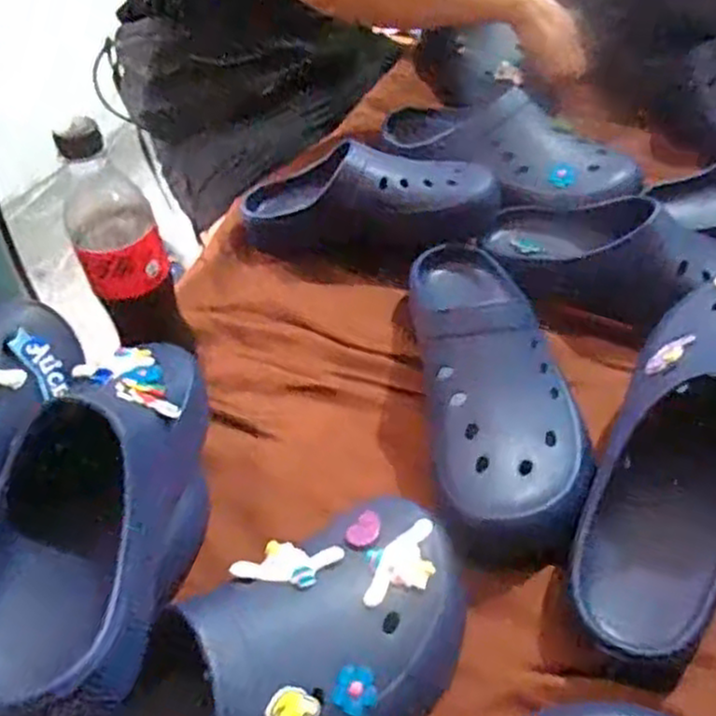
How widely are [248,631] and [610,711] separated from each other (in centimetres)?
19.6

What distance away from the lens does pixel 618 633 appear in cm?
43.6

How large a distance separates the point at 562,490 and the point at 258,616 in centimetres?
21.5

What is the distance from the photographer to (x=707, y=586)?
0.429 meters

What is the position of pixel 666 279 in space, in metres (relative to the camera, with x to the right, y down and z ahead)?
(0.257, -0.065, 0.601)

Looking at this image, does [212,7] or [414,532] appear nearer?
[414,532]

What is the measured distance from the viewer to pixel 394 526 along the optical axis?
46.5cm

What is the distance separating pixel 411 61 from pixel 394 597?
85.3cm

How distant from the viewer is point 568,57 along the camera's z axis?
845 millimetres

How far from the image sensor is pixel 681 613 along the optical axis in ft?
1.410

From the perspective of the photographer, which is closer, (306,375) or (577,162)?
(306,375)

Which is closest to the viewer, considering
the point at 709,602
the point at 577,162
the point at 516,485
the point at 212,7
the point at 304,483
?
the point at 709,602

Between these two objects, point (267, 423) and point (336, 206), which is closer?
point (267, 423)

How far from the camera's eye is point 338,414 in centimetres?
62.6

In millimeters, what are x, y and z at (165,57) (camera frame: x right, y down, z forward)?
(-244, -382, 933)

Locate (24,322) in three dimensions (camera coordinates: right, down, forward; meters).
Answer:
(-0.236, -0.026, 0.534)

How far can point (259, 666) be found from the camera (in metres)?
0.387

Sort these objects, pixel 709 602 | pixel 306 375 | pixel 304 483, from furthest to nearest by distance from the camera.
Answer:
pixel 306 375, pixel 304 483, pixel 709 602

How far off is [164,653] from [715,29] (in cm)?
85.7

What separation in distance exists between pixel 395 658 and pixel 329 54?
867mm

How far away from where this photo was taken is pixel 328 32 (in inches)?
40.43

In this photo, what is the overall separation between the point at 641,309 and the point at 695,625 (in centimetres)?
27.6

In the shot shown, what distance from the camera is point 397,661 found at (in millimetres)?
425
